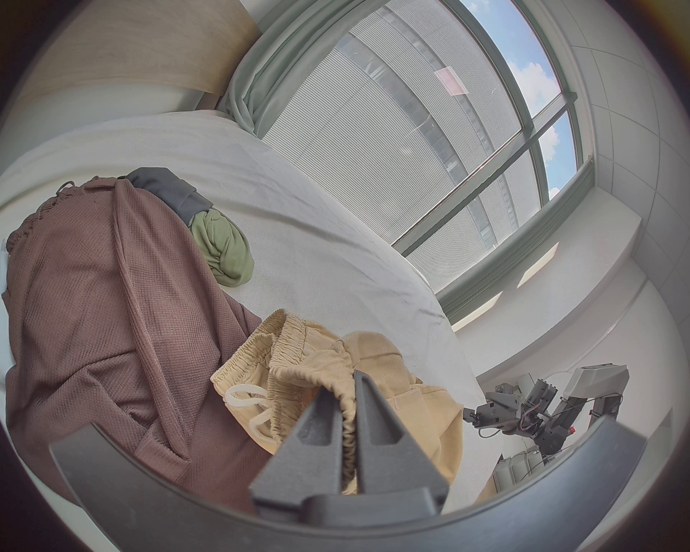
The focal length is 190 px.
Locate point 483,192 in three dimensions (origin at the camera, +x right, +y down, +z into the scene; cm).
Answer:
(111.0, -67.2, 119.4)

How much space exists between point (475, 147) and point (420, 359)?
61.09 inches

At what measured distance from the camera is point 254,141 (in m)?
0.74

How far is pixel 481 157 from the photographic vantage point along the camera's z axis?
111.1 centimetres

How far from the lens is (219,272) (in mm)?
233

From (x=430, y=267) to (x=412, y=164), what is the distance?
36.40 inches

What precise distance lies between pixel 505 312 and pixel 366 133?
2110 mm

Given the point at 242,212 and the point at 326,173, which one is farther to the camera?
the point at 326,173

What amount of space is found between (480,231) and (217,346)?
6.346 ft

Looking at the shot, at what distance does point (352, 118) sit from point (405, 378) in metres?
1.30

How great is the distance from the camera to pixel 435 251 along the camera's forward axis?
1527 millimetres

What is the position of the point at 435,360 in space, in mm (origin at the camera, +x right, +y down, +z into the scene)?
(334, 309, 605)

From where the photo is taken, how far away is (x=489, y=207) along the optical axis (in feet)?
4.22

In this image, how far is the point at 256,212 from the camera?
0.40 metres

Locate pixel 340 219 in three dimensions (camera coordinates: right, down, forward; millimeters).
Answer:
(-20, -266, 853)

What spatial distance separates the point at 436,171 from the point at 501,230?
943 mm

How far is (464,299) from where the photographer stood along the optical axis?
70.60 inches

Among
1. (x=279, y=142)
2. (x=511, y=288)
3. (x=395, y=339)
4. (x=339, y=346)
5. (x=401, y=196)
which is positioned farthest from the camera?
(x=511, y=288)

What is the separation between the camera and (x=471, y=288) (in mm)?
1739

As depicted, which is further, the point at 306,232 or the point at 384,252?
the point at 384,252

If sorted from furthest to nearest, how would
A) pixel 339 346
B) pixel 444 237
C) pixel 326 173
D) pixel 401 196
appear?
pixel 444 237, pixel 401 196, pixel 326 173, pixel 339 346

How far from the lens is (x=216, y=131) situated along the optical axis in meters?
0.51

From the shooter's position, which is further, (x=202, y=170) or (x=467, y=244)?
(x=467, y=244)
